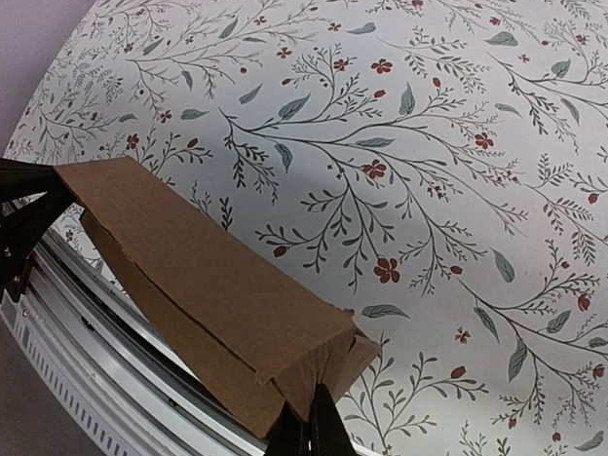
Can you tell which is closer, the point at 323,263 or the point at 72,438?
the point at 323,263

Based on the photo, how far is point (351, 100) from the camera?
25.4 centimetres

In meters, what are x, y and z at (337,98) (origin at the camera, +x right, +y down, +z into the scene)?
(0.027, -0.105, 0.257)

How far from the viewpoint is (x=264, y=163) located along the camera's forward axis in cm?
26.1

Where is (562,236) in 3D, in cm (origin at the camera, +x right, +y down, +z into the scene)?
(18.8, 0.6, 19.1)

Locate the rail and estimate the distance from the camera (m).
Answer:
[119,335], 0.269 m

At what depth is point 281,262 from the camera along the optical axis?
0.24m

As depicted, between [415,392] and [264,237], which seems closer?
[415,392]

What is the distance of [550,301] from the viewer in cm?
18.5

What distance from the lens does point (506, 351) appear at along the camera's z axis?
18.8 cm

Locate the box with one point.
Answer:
(207, 277)

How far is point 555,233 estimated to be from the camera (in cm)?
19.3

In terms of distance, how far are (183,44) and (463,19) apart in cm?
29.7

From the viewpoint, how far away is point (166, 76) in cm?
31.7

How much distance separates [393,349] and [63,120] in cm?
48.0

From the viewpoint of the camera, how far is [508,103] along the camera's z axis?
0.721ft

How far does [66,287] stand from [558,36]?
1.870ft

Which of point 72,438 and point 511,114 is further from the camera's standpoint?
point 72,438
